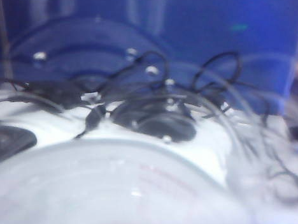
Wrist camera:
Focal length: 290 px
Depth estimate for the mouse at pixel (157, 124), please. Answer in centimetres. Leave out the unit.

33.2

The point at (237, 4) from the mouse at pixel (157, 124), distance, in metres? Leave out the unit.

0.291

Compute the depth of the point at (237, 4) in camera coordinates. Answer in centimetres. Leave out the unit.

50.0

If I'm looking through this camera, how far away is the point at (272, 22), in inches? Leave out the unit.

19.8

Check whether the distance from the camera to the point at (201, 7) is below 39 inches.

Yes.

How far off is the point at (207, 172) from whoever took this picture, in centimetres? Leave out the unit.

28.3

